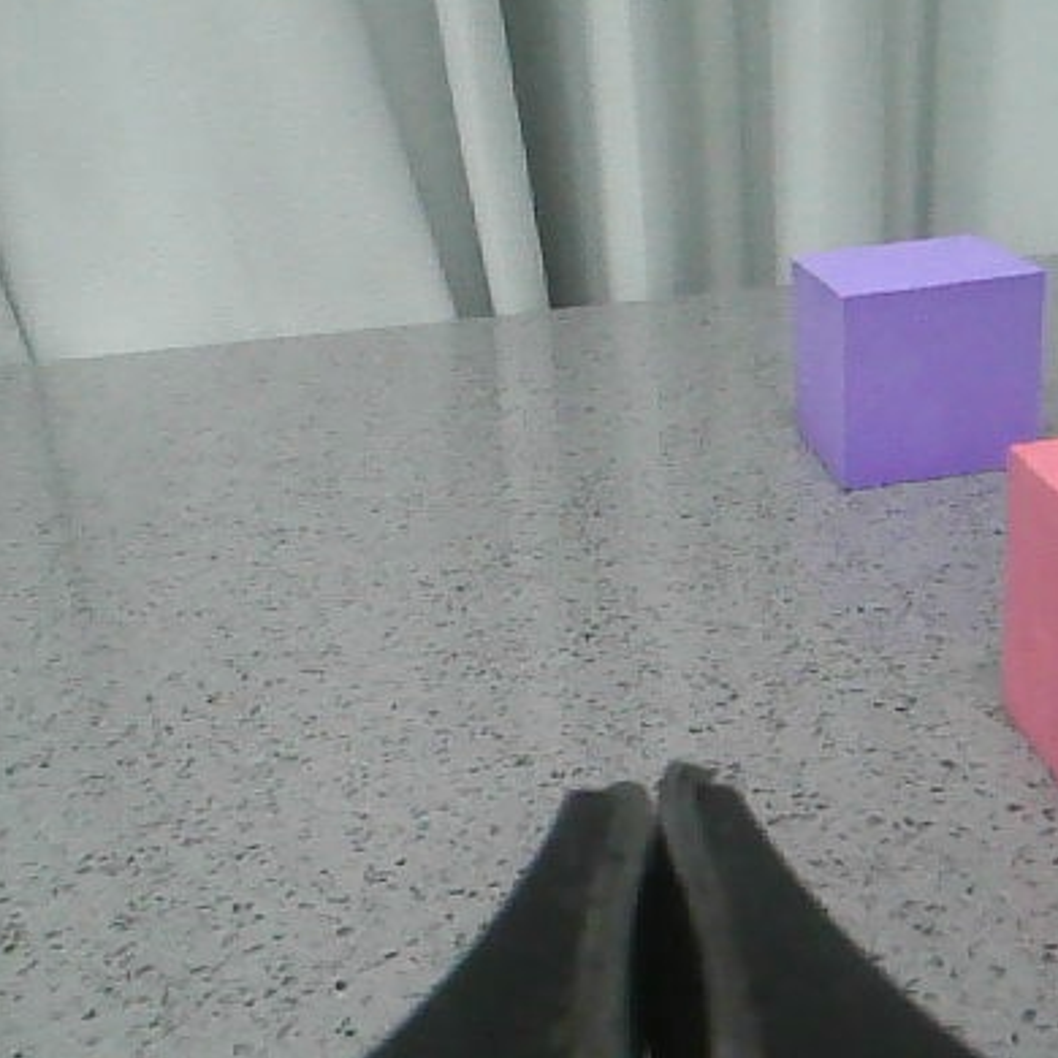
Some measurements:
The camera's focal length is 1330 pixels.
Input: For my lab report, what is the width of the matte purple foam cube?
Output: around 7.6 centimetres
